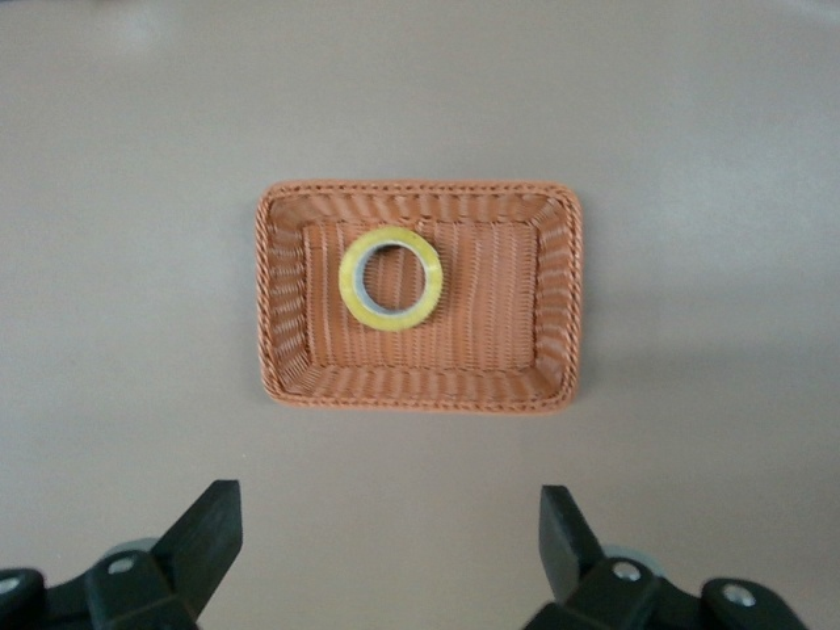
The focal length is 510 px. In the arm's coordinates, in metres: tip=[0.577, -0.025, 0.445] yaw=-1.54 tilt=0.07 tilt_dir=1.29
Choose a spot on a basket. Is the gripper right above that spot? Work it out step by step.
Basket: pixel (553, 302)
Going straight down, the gripper lands at: (441, 348)
Error right in the picture ≈ 0.125 m
Error up in the picture ≈ 0.054 m
Picture right, in the arm's axes = (cos(yaw), sin(yaw)) = (cos(-1.54), sin(-1.54)) = (0.031, -1.000)
Picture up, in the arm's axes = (-sin(yaw), cos(yaw)) = (1.000, 0.031)
Move = error right * picture right + error up * picture up = 0.125 * (0.031, -1.000) + 0.054 * (1.000, 0.031) = (0.058, -0.123) m
Goal = tip + move = (0.577, -0.025) + (0.058, -0.123) = (0.635, -0.148) m
Length of the move = sqrt(0.058^2 + (-0.123)^2) = 0.136 m
Lined up (within 0.02 m)? 0.136 >= 0.02, so no
